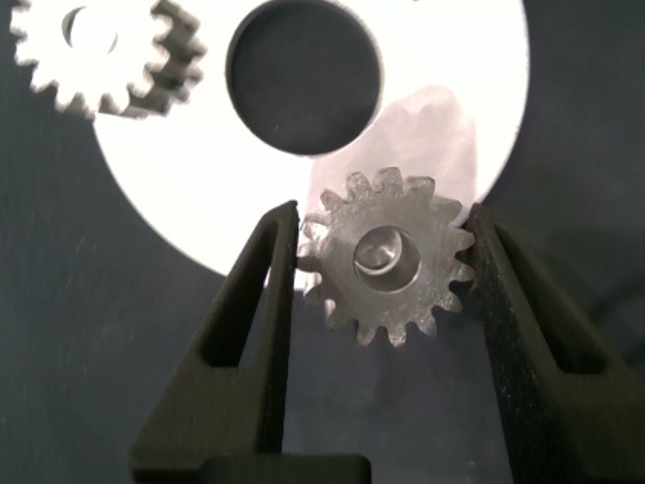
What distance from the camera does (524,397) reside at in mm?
82

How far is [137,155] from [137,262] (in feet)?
0.123

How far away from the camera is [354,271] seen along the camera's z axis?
111 mm

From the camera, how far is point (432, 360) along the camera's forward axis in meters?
0.179

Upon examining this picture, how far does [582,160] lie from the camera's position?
0.166 metres

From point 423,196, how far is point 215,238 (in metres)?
0.083

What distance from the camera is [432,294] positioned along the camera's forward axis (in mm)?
112

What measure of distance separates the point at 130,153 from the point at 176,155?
15mm

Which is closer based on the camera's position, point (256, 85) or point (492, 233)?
point (492, 233)

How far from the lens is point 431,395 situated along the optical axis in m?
0.182

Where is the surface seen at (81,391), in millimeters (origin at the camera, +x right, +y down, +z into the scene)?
(-88, 55, 184)

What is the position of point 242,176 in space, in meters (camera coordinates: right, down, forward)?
(-0.026, -0.021, 0.165)

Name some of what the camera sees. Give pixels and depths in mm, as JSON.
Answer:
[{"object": "silver planetary gear", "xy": [389, 259], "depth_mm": 121}, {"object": "white carrier disc", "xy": [464, 66], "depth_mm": 157}]

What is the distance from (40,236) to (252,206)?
0.248ft

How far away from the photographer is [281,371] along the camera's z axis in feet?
0.289

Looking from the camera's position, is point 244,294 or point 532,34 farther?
point 532,34

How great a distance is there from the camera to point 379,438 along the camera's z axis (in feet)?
0.608

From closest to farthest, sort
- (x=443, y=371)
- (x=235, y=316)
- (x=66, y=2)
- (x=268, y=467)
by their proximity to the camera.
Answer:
(x=268, y=467) → (x=235, y=316) → (x=66, y=2) → (x=443, y=371)
